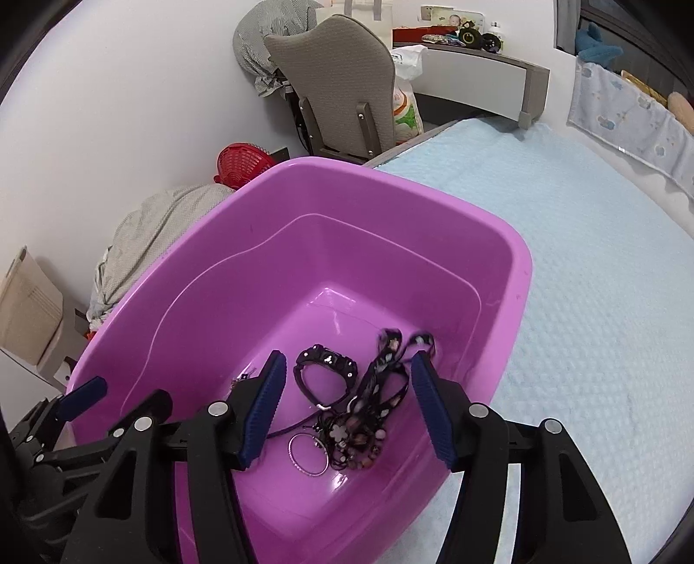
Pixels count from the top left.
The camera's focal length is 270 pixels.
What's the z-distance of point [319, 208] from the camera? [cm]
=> 27.6 cm
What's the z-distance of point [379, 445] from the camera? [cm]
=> 25.1 cm
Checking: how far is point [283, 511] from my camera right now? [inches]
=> 8.6 in
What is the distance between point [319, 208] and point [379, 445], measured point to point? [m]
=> 0.263 m
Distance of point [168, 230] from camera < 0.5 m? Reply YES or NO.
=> NO
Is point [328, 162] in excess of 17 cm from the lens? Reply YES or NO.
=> YES
